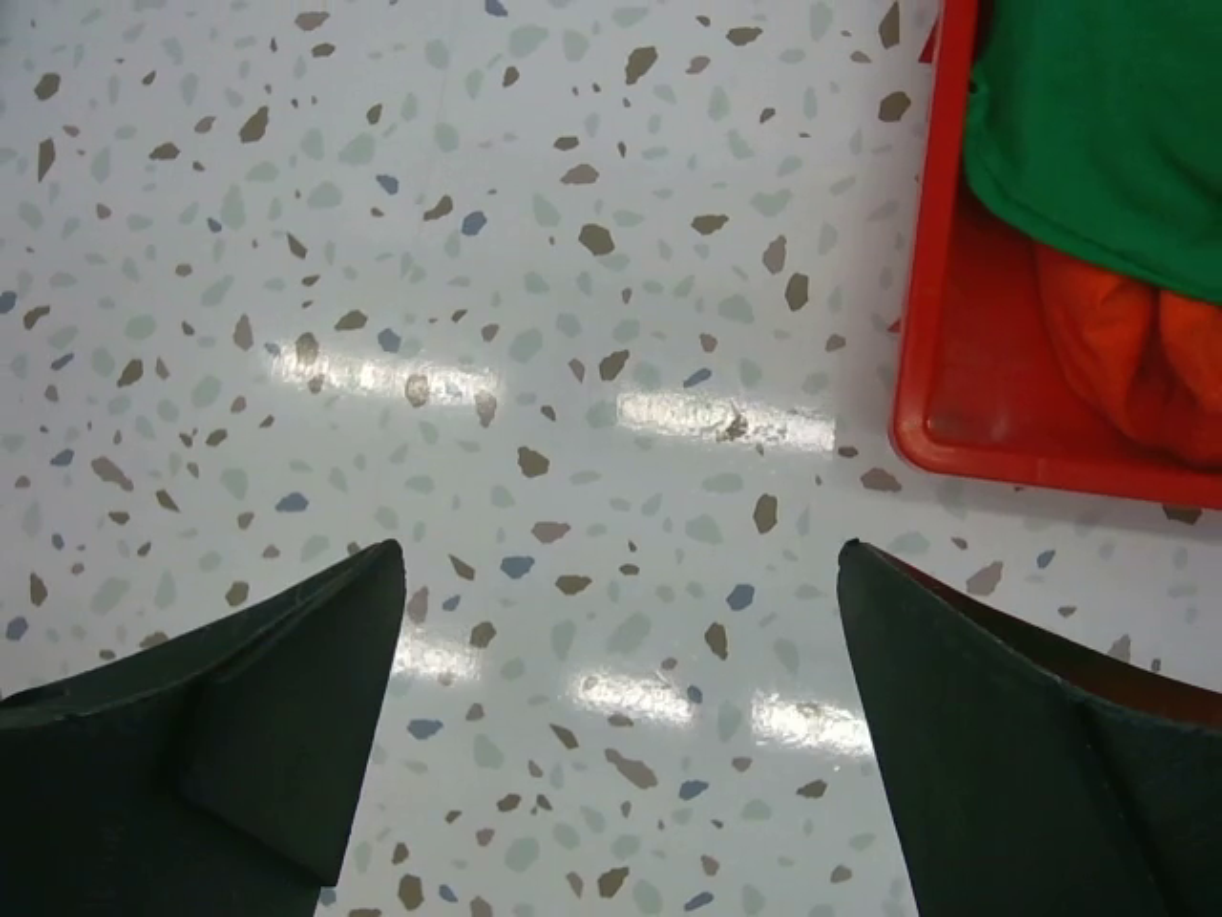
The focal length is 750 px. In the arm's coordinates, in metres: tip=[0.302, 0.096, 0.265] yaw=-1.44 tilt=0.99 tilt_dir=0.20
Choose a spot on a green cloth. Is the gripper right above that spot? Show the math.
Green cloth: pixel (1093, 142)
Where the gripper would land: (678, 554)
Offset right in the image ~ 0.180 m
Offset up in the image ~ 0.171 m
Image right, in the arm's axes = (cos(yaw), sin(yaw)) = (cos(-1.44), sin(-1.44)) = (0.130, -0.991)
Image up, in the arm's axes = (-sin(yaw), cos(yaw)) = (0.991, 0.130)
Move = offset right * image right + offset up * image up = 0.180 * (0.130, -0.991) + 0.171 * (0.991, 0.130) = (0.193, -0.156) m
Target = tip + move = (0.302, 0.096) + (0.193, -0.156) = (0.495, -0.060) m
Distance to move = sqrt(0.193**2 + (-0.156)**2) = 0.248 m
Lined up (within 0.02 m)? 0.248 >= 0.02, so no
